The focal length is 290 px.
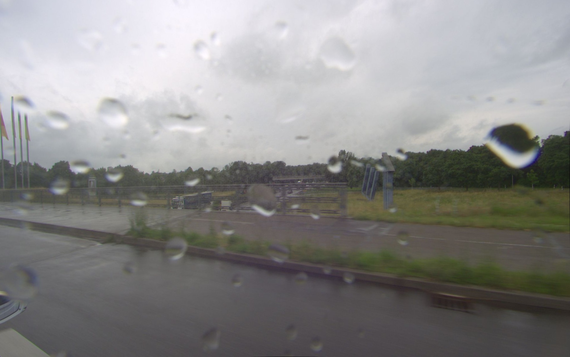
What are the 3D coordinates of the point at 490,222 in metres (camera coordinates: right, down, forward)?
(5.31, 0.97, 7.52)

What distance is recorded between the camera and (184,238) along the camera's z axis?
22.6 feet

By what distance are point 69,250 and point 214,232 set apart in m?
3.33

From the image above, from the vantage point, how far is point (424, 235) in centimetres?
677

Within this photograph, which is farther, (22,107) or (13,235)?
(22,107)

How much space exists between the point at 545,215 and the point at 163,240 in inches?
440

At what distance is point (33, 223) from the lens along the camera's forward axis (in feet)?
36.6

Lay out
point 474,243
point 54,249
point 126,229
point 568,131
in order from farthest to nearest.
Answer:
point 568,131 > point 126,229 > point 54,249 > point 474,243

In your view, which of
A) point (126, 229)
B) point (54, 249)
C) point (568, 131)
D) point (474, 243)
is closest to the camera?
point (474, 243)

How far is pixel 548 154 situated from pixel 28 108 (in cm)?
11775

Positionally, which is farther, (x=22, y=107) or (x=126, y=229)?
(x=22, y=107)

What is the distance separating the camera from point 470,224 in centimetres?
756

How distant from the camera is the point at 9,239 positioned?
8.27 metres

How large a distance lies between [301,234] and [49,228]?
9.34 m

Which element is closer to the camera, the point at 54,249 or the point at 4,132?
the point at 54,249

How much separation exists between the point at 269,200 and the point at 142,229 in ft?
14.8

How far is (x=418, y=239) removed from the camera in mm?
6406

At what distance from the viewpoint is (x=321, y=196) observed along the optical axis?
9.69 meters

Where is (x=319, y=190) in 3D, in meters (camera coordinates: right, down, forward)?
(1.16, 0.20, 9.85)

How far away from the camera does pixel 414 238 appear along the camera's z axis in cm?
652

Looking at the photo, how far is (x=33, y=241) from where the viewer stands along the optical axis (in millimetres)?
7868

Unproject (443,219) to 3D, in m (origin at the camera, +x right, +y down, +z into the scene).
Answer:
(4.51, 0.97, 8.29)

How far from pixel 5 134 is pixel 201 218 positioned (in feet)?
272
